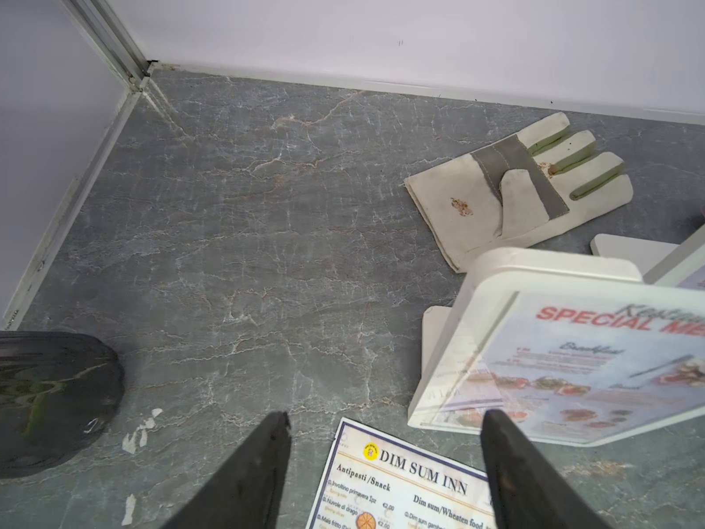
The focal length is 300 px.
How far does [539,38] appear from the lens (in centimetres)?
35.7

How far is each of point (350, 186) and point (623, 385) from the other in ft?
1.004

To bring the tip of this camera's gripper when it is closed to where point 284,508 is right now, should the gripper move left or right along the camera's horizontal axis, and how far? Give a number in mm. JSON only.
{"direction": "left", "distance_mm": 65}

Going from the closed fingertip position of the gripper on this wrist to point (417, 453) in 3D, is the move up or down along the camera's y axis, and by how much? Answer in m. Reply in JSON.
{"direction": "down", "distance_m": 0.109}

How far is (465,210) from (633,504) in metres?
0.296

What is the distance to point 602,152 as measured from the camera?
351mm

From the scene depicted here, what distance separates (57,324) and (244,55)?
0.390 m

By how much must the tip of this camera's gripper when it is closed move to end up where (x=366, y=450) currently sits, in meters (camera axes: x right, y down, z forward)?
(0.004, 0.106, 0.171)

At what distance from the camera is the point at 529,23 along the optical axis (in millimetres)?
347

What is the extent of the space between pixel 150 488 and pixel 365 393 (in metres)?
0.195

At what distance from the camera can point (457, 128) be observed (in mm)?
391

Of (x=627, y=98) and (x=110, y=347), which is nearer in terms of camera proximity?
(x=110, y=347)

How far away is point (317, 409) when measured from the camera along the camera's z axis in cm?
28.2

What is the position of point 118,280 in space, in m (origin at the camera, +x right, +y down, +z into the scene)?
(-0.247, 0.015, 0.340)

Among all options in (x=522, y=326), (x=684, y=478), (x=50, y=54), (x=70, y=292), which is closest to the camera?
(x=522, y=326)

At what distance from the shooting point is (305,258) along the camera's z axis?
336mm

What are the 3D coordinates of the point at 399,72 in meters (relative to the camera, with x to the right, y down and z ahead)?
(0.070, -0.261, 0.424)

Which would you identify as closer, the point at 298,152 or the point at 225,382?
the point at 225,382

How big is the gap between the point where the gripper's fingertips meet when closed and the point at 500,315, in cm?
8.6

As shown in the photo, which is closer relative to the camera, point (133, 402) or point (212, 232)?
point (133, 402)

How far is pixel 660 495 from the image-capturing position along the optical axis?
0.238 meters

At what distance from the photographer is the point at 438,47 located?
390mm

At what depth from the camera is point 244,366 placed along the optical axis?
0.300 metres

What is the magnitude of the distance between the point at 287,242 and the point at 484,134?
29.2 centimetres

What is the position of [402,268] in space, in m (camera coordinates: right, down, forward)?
(0.056, 0.004, 0.325)

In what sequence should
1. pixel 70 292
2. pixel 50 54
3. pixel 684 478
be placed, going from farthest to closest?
1. pixel 50 54
2. pixel 70 292
3. pixel 684 478

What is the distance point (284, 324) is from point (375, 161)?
0.217 metres
